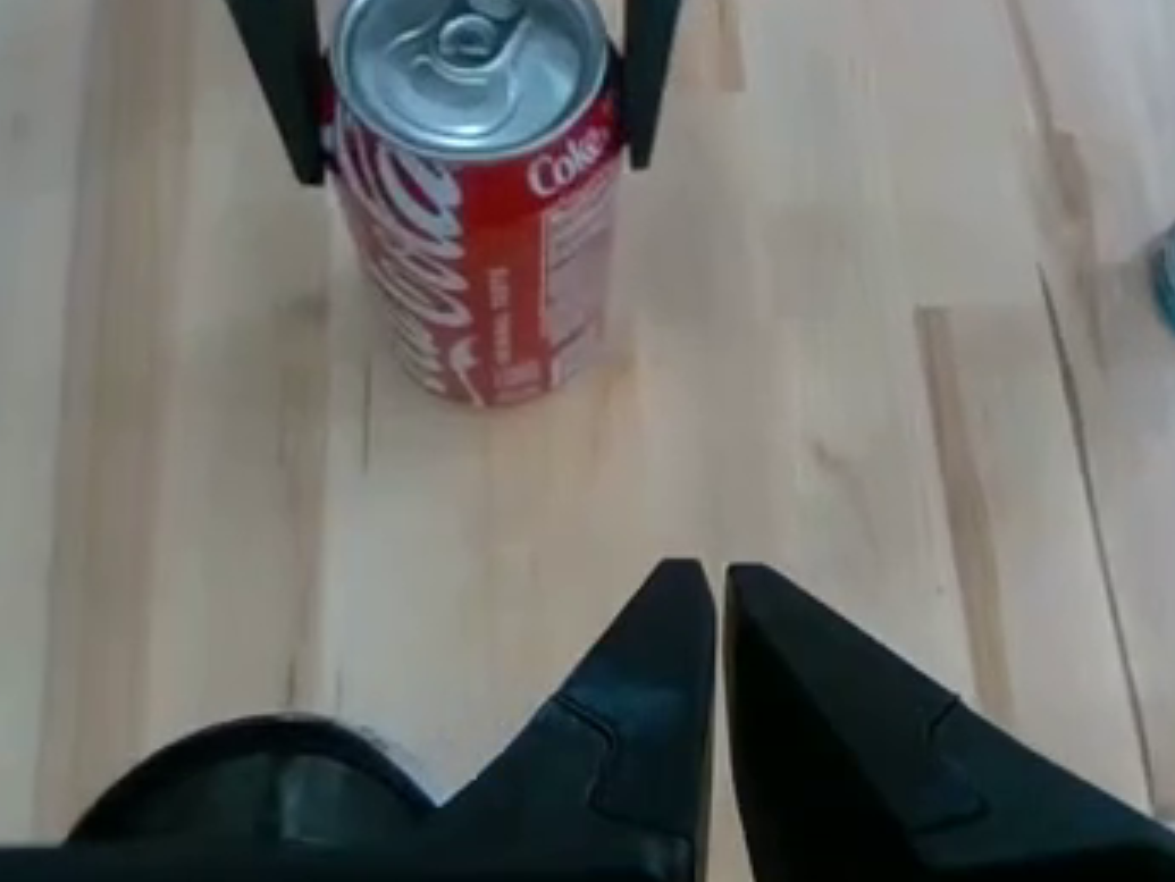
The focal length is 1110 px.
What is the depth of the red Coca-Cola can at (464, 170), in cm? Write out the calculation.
True size ≈ 5.8 cm
Endpoints: (335, 170), (621, 170)
Apparent size = 621 - 335 = 286 px
Distance = focal length × true size / apparent size = 1110 × 5.8 / 286 = 22.5 cm
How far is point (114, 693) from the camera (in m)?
0.283
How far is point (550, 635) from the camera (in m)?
0.299
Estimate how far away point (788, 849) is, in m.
0.080
